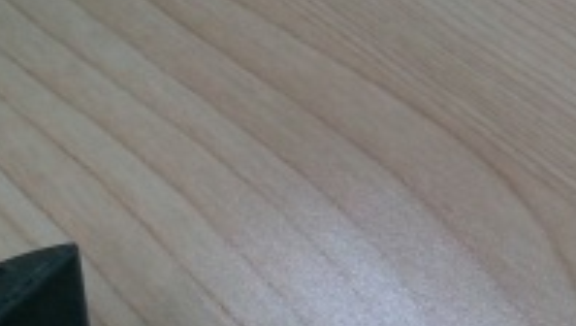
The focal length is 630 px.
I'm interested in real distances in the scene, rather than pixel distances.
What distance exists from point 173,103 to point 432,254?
5.6 cm

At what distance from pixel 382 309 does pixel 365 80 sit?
4.6 centimetres

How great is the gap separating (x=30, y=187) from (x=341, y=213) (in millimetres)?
55

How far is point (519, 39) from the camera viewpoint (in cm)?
12.7

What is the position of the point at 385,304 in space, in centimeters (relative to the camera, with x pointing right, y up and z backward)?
(1.6, -2.3, -10.0)

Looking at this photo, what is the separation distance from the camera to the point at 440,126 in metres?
0.12

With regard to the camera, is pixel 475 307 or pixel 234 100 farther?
pixel 234 100

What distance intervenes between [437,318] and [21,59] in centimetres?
9.5

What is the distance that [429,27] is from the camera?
13.0cm

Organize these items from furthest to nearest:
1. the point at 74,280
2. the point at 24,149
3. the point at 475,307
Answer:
the point at 24,149 → the point at 475,307 → the point at 74,280

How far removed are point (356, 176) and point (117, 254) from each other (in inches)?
1.69

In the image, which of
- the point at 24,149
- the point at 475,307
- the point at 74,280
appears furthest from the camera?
the point at 24,149

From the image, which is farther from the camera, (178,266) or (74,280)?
(178,266)

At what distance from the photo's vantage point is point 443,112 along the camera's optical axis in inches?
4.67

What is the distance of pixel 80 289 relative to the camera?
0.262 feet

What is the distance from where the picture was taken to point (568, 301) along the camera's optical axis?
0.10 meters

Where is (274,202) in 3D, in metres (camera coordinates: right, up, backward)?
(-0.002, -0.007, -0.111)

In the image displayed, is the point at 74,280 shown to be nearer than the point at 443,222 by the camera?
Yes

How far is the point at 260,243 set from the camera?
0.11 m

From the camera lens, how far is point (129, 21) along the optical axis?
0.14 metres

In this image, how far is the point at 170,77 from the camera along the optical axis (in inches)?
5.01

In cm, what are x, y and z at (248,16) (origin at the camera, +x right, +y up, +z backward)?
(-0.8, 3.0, -13.4)
